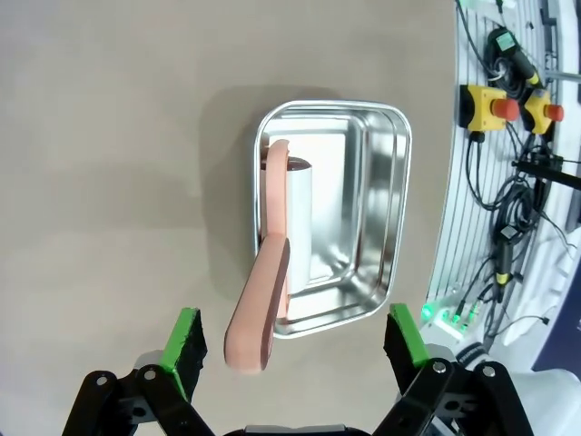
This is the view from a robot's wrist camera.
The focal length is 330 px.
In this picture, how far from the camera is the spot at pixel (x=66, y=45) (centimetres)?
~17.3 cm.
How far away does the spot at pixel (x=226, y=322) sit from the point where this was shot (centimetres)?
~30.1 cm.
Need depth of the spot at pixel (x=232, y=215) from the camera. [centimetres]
~26.9 cm.
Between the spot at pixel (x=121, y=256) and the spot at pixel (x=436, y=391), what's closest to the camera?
The spot at pixel (x=436, y=391).
